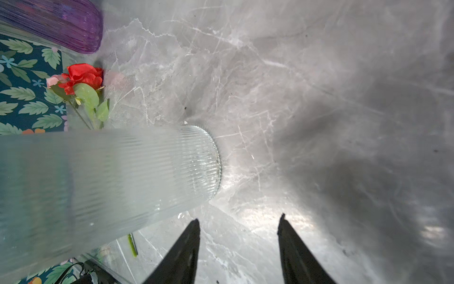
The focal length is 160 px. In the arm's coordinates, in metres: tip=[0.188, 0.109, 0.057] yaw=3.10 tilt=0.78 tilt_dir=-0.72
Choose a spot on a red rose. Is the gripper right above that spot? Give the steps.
Red rose: pixel (84, 73)
Spot straight below the gripper: (271, 200)
Gap right in the picture ≈ -0.399 m
Gap up in the picture ≈ 0.173 m
Picture right, in the arm's axes = (cos(yaw), sin(yaw)) = (cos(3.10), sin(3.10)) = (-0.999, 0.042)
Picture up, in the arm's axes = (-sin(yaw), cos(yaw)) = (-0.042, -0.999)
Move = gap right * picture right + gap up * picture up = -0.399 * (-0.999, 0.042) + 0.173 * (-0.042, -0.999) = (0.391, -0.190) m
New position = tip + move = (0.188, 0.109) + (0.391, -0.190) = (0.579, -0.081) m
Distance to move = sqrt(0.391^2 + (-0.190)^2) = 0.435 m
Lined up (within 0.02 m)? 0.435 >= 0.02, so no
